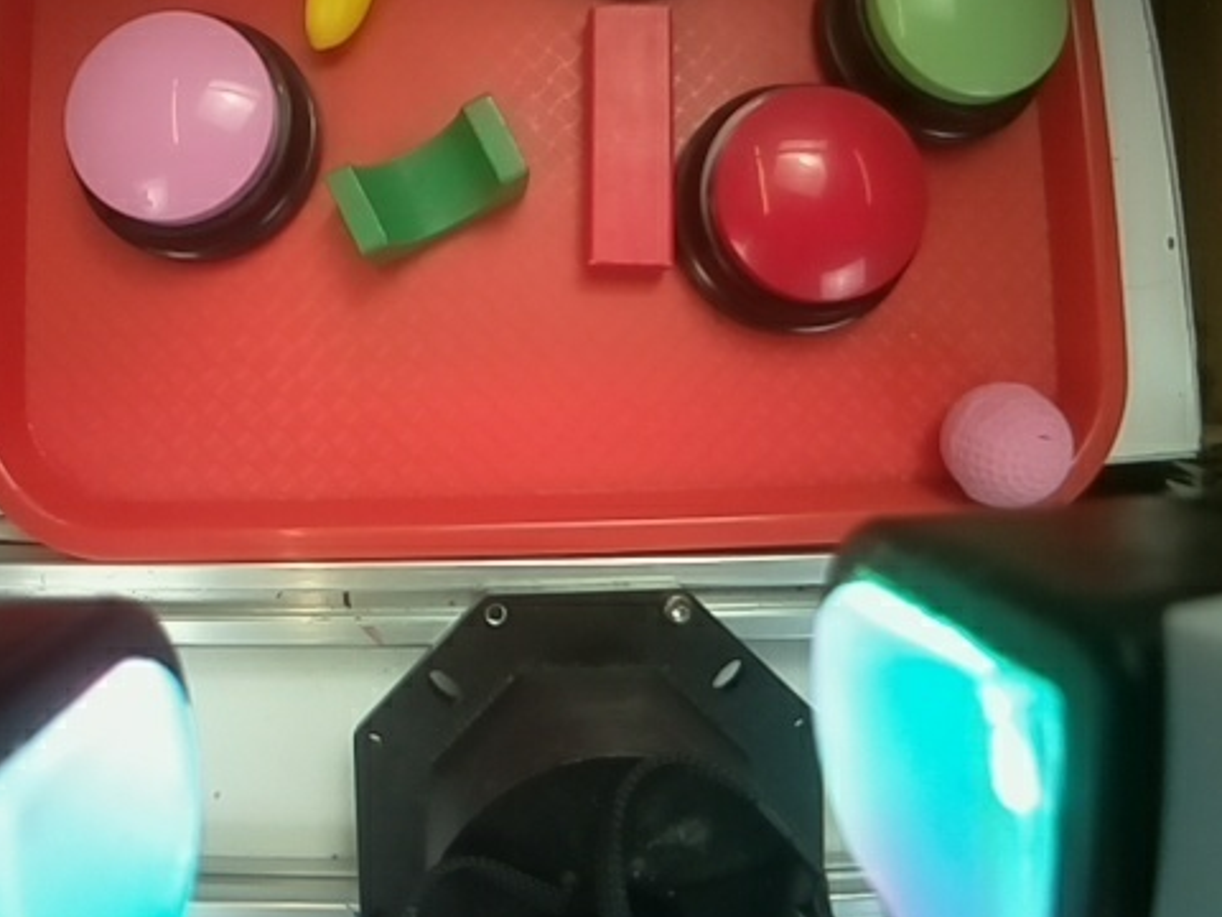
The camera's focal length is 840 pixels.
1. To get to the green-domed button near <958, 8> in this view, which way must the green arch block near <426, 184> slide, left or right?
Right
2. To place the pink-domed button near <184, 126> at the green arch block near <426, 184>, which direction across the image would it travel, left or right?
Right
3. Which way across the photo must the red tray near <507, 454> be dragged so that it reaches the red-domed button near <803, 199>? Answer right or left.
Right
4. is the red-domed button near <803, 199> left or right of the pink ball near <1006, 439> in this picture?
Left
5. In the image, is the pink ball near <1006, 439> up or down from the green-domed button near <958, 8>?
Down
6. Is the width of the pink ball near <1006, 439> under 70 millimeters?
Yes
